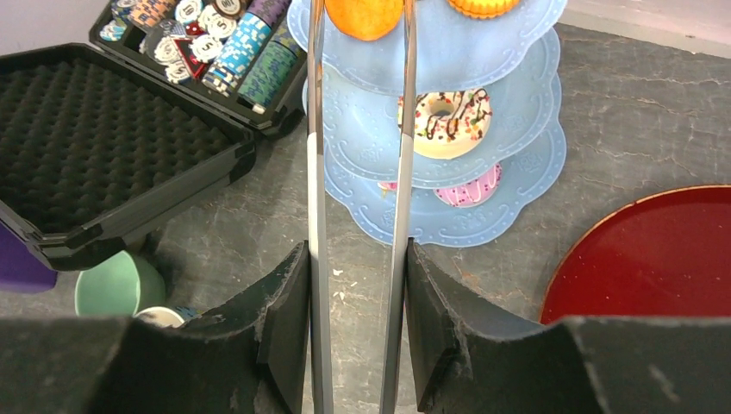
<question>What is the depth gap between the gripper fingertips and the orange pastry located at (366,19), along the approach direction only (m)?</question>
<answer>around 0.079 m</answer>
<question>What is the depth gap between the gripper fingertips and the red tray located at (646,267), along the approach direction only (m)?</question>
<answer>around 0.086 m</answer>
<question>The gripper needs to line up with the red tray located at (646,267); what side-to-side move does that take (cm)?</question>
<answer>right 25.4 cm</answer>
